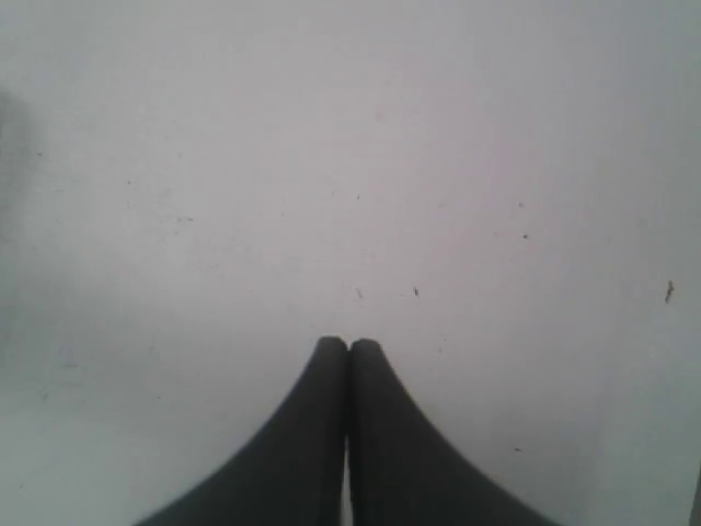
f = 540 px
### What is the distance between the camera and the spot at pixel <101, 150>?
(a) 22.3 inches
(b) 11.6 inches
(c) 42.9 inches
(b)

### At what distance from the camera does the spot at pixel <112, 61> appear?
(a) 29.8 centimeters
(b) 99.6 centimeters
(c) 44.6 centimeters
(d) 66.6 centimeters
(a)

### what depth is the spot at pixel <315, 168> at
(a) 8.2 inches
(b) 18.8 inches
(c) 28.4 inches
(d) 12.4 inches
(d)

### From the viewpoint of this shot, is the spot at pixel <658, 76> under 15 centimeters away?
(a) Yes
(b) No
(b)

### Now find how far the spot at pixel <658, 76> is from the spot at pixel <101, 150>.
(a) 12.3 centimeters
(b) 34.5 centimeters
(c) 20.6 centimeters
(b)

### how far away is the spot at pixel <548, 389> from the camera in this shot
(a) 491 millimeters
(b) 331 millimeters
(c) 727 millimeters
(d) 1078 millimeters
(b)

